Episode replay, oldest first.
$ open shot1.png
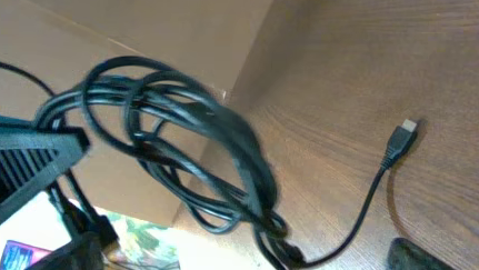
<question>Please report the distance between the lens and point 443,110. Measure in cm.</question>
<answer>Maybe 32.0 cm.</answer>
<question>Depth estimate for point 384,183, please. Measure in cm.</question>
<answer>Around 35.4 cm.</answer>
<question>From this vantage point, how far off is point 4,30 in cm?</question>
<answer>Point 4,30 sits about 80.2 cm away.</answer>
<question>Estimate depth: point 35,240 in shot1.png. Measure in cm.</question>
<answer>The depth is 234.4 cm.</answer>
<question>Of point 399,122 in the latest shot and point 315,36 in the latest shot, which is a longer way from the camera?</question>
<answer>My answer is point 315,36 in the latest shot.</answer>
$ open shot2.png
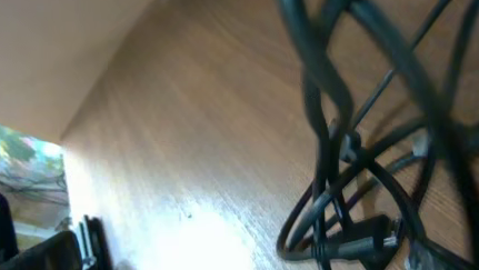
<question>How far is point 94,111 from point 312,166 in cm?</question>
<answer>That's roughly 55.5 cm.</answer>
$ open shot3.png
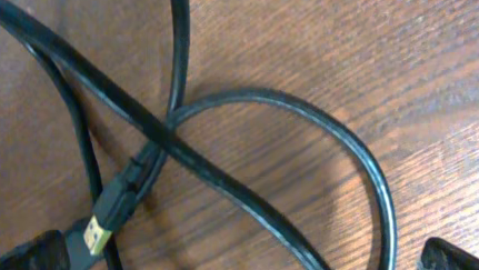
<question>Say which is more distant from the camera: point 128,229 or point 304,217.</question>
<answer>Point 128,229 is farther.</answer>
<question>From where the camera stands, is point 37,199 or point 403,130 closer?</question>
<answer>Should be point 403,130.</answer>
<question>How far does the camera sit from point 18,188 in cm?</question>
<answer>Its depth is about 19.3 cm.</answer>
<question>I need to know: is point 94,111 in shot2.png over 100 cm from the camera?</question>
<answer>No</answer>
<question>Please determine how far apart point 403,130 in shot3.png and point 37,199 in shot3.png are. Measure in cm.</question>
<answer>Just about 17.9 cm.</answer>
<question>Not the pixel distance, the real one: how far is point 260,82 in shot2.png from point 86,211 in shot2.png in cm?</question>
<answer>It's about 36.0 cm.</answer>
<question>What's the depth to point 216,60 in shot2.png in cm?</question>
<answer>Maybe 48.4 cm.</answer>
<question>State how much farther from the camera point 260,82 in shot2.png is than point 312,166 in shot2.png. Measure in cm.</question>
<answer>Approximately 9.2 cm.</answer>
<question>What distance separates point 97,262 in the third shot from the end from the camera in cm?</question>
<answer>Approximately 9.3 cm.</answer>
